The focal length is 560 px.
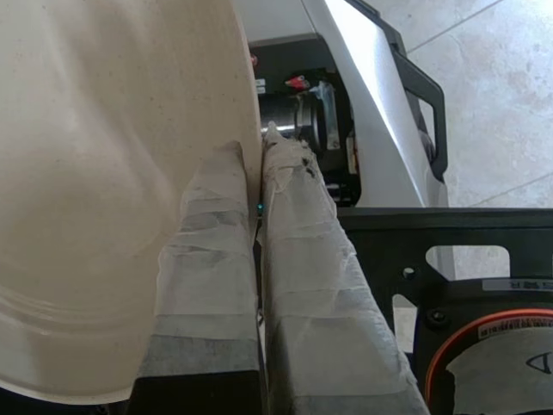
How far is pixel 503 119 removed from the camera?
106.4cm

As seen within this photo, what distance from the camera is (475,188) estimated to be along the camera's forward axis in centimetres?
112.9

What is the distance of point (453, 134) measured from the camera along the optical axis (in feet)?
3.586

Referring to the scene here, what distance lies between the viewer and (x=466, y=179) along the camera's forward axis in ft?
3.698
